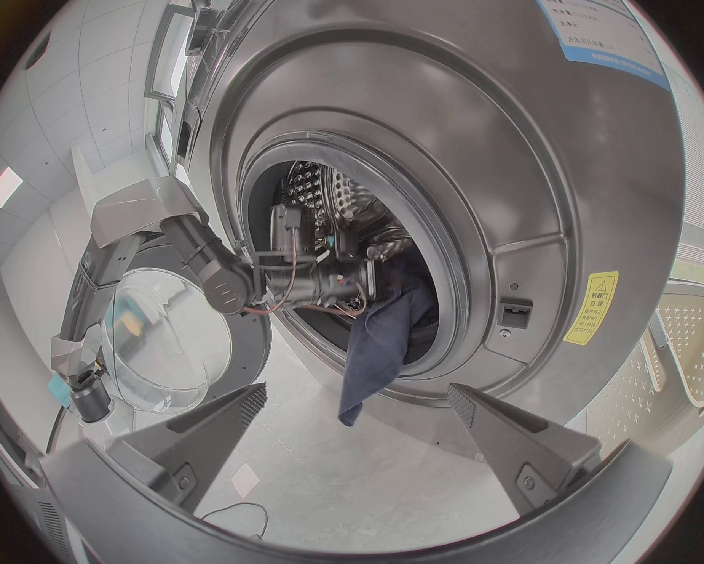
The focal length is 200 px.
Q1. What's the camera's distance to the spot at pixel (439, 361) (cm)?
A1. Somewhere near 18.6 cm.

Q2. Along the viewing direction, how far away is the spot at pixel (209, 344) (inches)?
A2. Roughly 12.6 in.

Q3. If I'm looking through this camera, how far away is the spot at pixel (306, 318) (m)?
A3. It's roughly 0.365 m from the lens.

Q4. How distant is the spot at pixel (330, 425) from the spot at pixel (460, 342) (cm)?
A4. I'd say 54.7 cm.

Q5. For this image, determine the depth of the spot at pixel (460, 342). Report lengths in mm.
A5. The spot at pixel (460, 342) sits about 154 mm away.

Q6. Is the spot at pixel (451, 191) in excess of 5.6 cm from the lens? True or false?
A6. True

